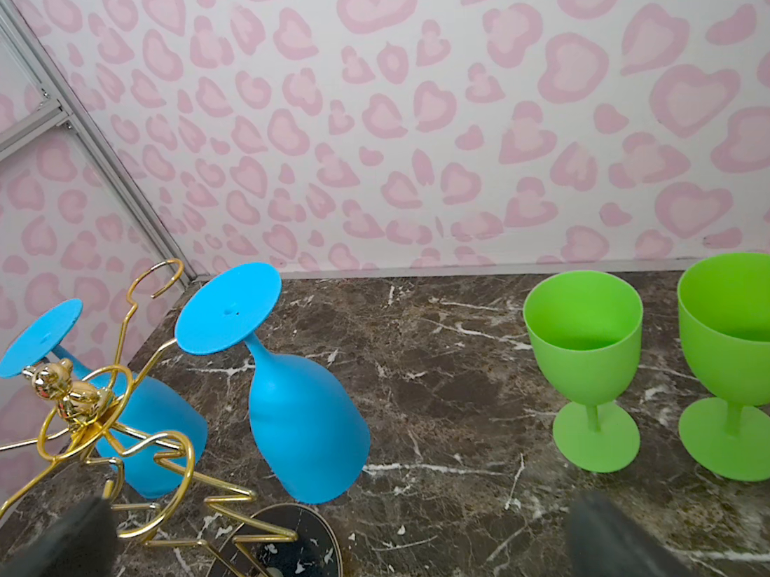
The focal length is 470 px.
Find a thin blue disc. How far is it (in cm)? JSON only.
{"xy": [227, 309], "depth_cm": 31.0}
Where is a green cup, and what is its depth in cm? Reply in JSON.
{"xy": [582, 309], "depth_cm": 40.7}
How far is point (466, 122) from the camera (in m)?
0.596
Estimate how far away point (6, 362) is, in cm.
37.3
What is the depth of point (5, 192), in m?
0.768
